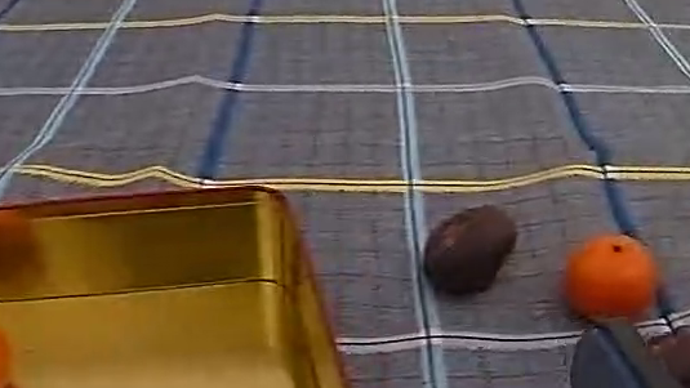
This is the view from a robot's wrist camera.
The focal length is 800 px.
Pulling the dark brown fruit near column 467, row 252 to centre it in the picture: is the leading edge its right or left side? left
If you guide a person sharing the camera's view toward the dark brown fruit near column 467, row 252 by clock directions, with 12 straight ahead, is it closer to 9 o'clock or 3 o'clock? 3 o'clock
